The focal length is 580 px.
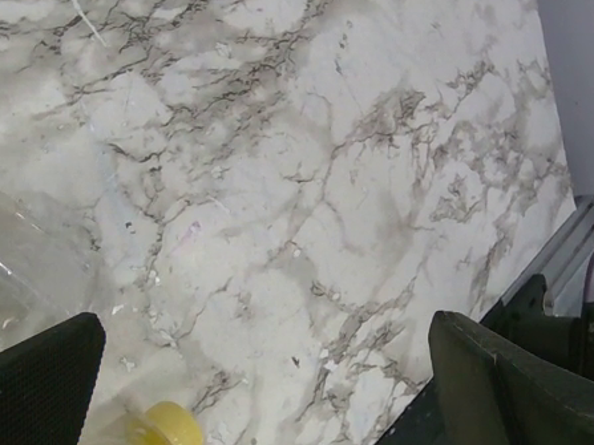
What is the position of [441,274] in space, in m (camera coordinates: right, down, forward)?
(0.119, 0.043, 0.473)

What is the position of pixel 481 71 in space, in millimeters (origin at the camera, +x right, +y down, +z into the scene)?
(174, -142, 551)

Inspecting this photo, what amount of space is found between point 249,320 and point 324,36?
193 millimetres

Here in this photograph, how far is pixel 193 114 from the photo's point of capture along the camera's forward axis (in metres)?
0.301

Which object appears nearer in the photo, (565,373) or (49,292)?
(565,373)

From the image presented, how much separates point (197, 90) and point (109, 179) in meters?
0.072

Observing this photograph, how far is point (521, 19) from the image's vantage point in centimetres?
63.0

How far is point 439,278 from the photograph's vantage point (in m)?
0.470

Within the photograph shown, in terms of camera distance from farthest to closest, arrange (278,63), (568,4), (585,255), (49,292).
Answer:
(585,255)
(568,4)
(278,63)
(49,292)

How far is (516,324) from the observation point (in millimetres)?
541

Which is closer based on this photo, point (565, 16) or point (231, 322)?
point (231, 322)

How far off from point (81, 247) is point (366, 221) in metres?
0.208

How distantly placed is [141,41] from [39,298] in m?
0.155

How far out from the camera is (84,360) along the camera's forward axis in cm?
13.6

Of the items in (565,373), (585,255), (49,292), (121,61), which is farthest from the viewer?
(585,255)

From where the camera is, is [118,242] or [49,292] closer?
[49,292]

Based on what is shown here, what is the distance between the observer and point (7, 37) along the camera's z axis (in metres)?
0.236

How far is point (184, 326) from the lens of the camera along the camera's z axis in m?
0.287

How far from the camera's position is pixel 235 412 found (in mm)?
306

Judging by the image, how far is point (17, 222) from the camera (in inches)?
6.97

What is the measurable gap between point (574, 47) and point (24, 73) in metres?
0.650

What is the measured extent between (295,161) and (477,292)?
252 mm

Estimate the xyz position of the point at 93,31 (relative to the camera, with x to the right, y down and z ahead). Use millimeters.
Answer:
(-92, -86, 263)
